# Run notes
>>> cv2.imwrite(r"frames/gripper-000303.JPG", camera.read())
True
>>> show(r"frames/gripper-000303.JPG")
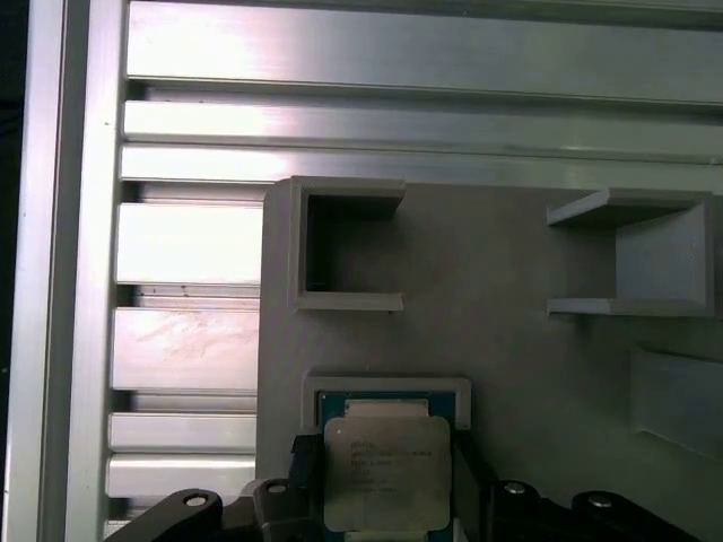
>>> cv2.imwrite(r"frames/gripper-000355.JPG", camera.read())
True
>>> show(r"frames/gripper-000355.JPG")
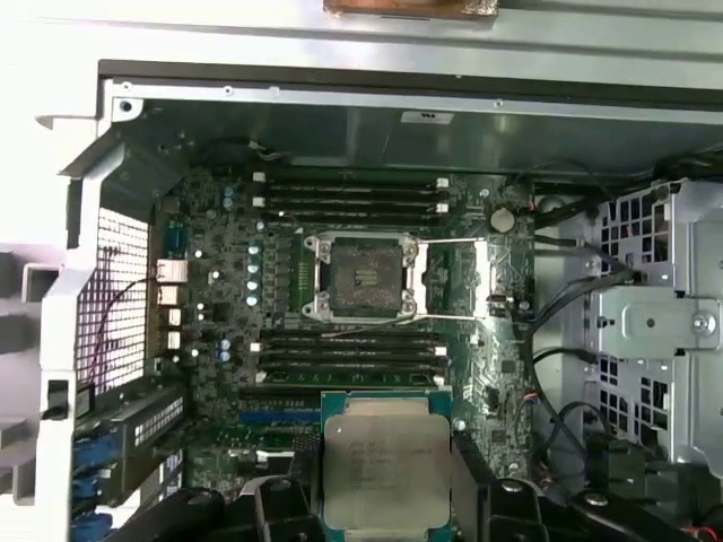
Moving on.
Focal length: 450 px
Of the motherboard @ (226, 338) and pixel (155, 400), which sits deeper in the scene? motherboard @ (226, 338)
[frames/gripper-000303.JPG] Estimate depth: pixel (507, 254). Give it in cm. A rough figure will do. 17
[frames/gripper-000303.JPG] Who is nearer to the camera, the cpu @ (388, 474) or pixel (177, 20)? cpu @ (388, 474)
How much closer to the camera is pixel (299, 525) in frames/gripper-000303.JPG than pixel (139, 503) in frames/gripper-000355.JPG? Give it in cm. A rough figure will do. 19
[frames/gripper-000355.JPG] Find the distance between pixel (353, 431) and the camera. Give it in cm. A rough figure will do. 15
